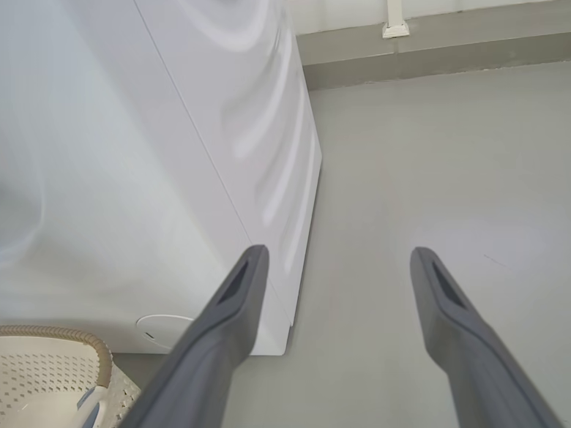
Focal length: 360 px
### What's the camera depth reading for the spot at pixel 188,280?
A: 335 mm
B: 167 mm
A

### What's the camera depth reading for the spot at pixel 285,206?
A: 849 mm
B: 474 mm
B

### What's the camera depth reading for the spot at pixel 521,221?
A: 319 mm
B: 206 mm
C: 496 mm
C

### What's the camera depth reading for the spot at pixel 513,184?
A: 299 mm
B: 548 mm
B

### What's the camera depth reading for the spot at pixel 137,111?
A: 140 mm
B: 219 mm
B

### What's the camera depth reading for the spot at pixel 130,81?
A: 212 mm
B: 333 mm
A

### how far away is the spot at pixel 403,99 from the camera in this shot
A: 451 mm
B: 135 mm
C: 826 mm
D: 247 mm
C

